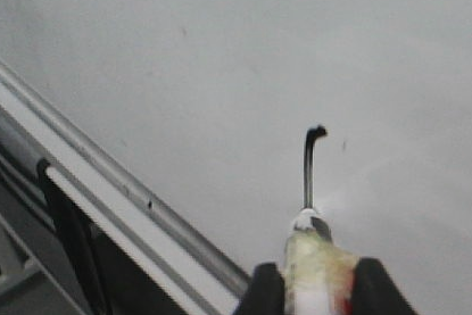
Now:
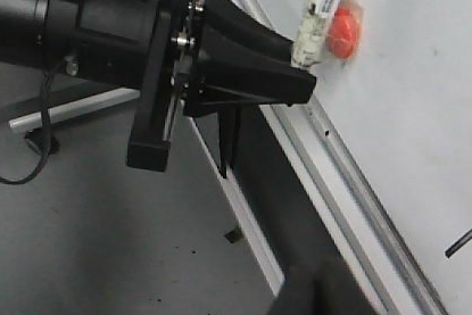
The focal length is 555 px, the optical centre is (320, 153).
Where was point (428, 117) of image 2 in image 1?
[213, 113]
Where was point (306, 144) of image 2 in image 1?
[141, 234]
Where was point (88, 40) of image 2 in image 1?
moved
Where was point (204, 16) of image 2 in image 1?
out of view
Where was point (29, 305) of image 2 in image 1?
out of view
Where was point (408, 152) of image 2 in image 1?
[218, 171]
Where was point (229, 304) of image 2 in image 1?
out of view
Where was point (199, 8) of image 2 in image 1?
out of view
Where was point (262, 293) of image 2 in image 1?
out of view
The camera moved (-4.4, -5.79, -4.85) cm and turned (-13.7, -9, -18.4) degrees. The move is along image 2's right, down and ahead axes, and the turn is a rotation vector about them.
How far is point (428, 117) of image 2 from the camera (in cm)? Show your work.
Match in image 1: (213, 113)
Lens distortion: small
Corrected for the turn = (213, 113) rotated by (13.7, 9, 18.4) degrees = (338, -41)
Shift in y = -41 - 117 = -158 px
Pixels from centre = -41 - 153 = -194 px
Depth = (focal length × move down - pixels from centre × move ahead) / shift = (555 × (-5.79) - (-194) × (-4.85)) / (-158) = (-3213.45 - 940.9) / (-158) = -4154.35 / (-158) = 26.3 cm
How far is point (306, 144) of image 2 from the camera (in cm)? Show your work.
Match in image 1: (141, 234)
Lens distortion: small
Corrected for the turn = (141, 234) rotated by (13.7, 9, 18.4) degrees = (237, 57)
Shift in y = 57 - 144 = -87 px
Pixels from centre = 57 - 153 = -96 px
Depth = (focal length × move down - pixels from centre × move ahead) / shift = (555 × (-5.79) - (-96) × (-4.85)) / (-87) = (-3213.45 - 465.6) / (-87) = -3679.05 / (-87) = 42.3 cm
